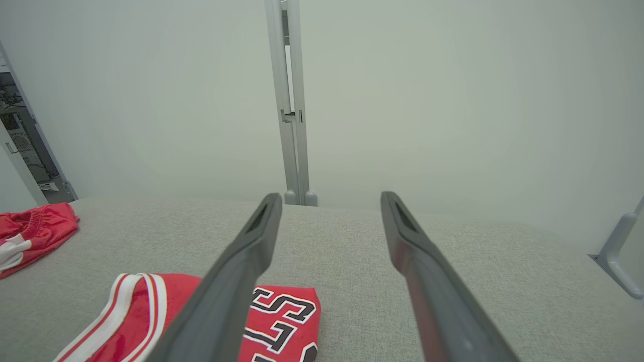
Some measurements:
Please compare the spot at (x=480, y=211) and the spot at (x=528, y=284) and say which is nearer to the camera. -> The spot at (x=528, y=284)
Determine whether the spot at (x=206, y=89) is located at a distance greater than 100 centimeters from the camera. -> No
At what distance from the camera does the spot at (x=256, y=265) appear? A rough figure will do. -> Around 8 centimeters
Distance of the spot at (x=206, y=89) relative to the spot at (x=186, y=263)? A rough figure will do. -> Around 55 centimeters
